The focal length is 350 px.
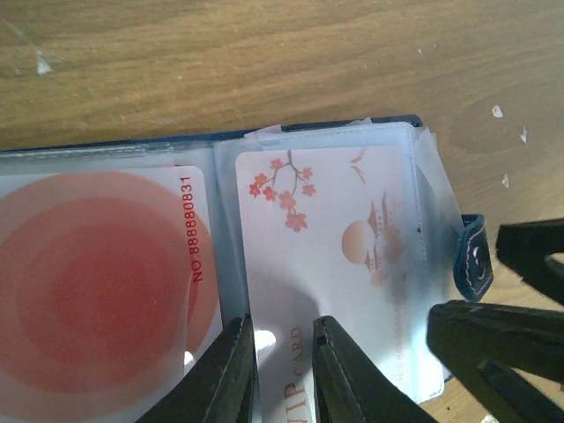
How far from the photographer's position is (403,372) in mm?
111

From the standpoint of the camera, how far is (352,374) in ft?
0.21

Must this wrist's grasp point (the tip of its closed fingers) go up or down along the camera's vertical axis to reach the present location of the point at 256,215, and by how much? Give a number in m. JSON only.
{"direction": "up", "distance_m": 0.034}

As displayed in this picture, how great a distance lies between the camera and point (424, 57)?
134 millimetres

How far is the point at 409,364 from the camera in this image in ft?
0.37

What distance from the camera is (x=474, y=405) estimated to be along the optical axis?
0.15 m

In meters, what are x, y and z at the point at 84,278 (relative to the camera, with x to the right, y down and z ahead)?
(-0.043, 0.014, 0.075)

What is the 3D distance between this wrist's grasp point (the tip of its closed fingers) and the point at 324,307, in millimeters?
14

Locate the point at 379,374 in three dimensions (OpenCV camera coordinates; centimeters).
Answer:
(1.8, 2.9, 6.2)

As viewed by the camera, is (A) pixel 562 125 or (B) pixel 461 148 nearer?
(B) pixel 461 148

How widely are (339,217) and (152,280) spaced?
2.06 inches

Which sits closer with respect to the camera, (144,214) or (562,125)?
(144,214)

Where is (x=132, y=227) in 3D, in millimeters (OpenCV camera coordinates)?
(-34, 3, 79)

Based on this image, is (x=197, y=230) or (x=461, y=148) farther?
(x=461, y=148)

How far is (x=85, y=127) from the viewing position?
8.3 cm

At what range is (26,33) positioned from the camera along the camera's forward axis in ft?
0.26

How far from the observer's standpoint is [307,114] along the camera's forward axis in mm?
110

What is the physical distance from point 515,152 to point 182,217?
0.515 ft

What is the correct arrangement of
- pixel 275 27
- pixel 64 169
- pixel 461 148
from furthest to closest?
pixel 461 148, pixel 275 27, pixel 64 169

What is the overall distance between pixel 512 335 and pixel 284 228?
0.182 feet

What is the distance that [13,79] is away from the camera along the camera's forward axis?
77 millimetres

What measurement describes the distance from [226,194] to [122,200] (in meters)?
0.02

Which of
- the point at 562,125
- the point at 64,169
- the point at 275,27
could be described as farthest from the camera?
the point at 562,125

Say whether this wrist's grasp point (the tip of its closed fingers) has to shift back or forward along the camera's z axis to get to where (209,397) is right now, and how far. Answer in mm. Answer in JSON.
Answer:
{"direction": "back", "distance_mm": 38}

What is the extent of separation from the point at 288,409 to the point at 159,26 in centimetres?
10.8

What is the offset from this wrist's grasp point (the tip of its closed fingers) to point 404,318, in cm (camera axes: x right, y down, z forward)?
(3.9, -0.1, 1.5)

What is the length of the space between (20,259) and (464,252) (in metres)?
0.12
